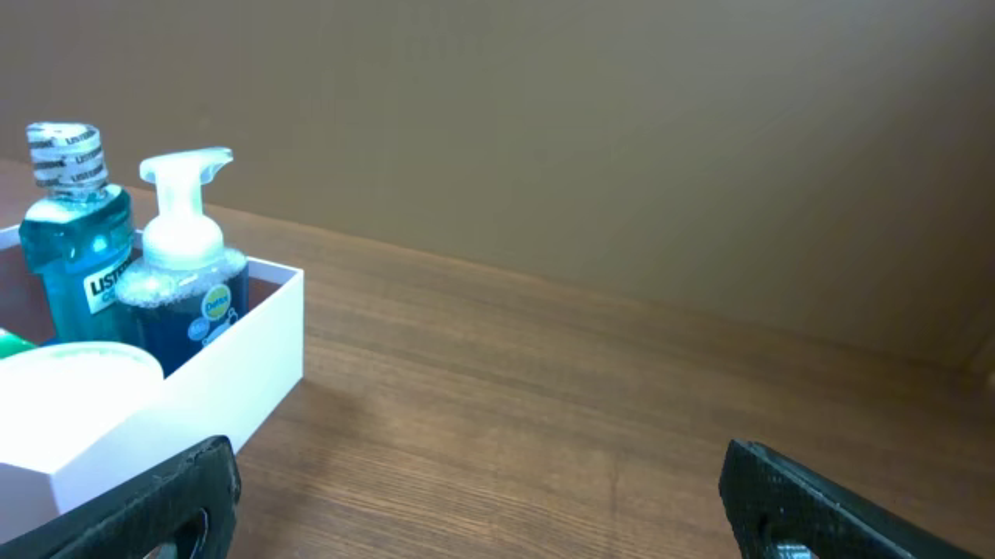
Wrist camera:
The side offset from the fingertips to the teal bottle located at column 78, row 232 works out to 0.231 m left.
The teal bottle located at column 78, row 232 lies ahead of the gripper tips, along the gripper axis, by 0.189 m.
